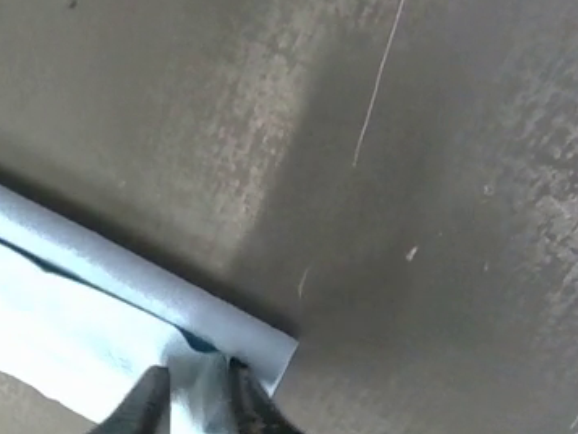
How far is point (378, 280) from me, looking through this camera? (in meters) It's 0.136 meters away.
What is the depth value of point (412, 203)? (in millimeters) Close to 129 millimeters.
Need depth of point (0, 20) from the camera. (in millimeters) Its depth is about 134 millimeters.
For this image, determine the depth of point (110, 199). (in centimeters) Maybe 14.3 centimeters.
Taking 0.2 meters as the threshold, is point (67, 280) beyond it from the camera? nope
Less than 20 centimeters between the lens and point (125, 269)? yep
